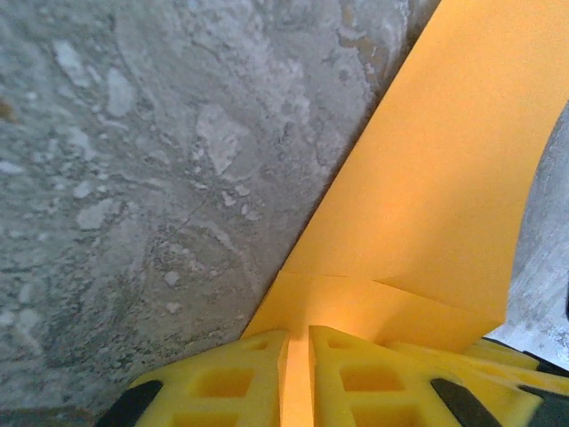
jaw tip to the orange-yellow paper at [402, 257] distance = 4 centimeters.
